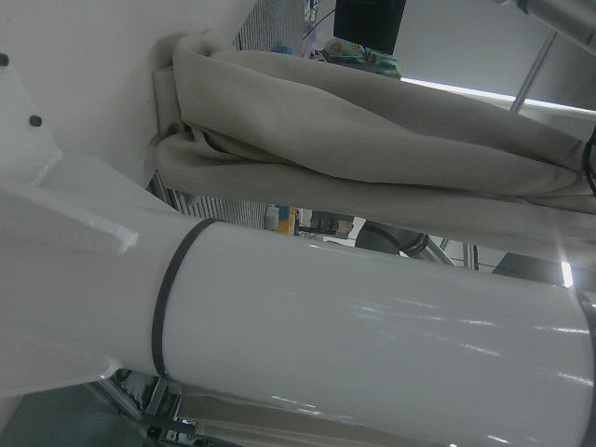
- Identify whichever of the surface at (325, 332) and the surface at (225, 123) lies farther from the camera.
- Farther: the surface at (225, 123)
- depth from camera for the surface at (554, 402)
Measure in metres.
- Its depth is about 0.243 metres.
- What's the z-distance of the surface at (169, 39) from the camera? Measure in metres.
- 0.624 metres, roughly.
